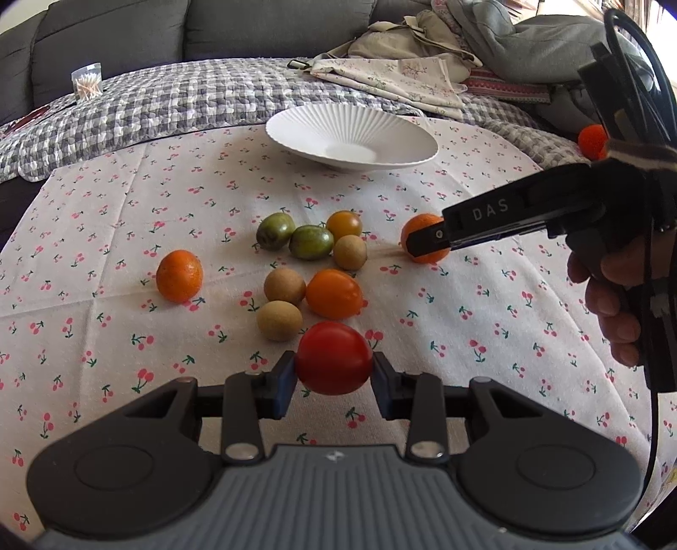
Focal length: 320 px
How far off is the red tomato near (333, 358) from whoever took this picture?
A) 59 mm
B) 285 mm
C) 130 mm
C
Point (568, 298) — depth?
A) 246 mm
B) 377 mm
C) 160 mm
A
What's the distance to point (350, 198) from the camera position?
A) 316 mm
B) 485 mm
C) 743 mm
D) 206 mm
A
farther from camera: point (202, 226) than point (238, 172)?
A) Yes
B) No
B
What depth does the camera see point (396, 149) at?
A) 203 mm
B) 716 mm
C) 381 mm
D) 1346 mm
C
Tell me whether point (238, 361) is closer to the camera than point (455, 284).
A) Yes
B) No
A
